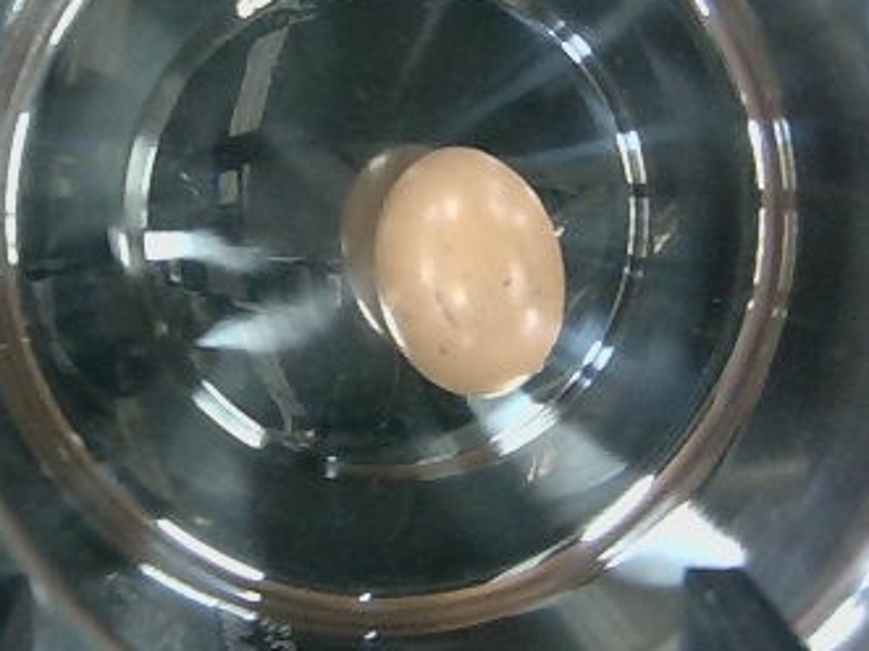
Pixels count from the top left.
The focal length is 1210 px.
the tan egg at pixel (471, 284) approach depth from fingertips: 100mm
left/right shift for the tan egg at pixel (471, 284): 34mm right
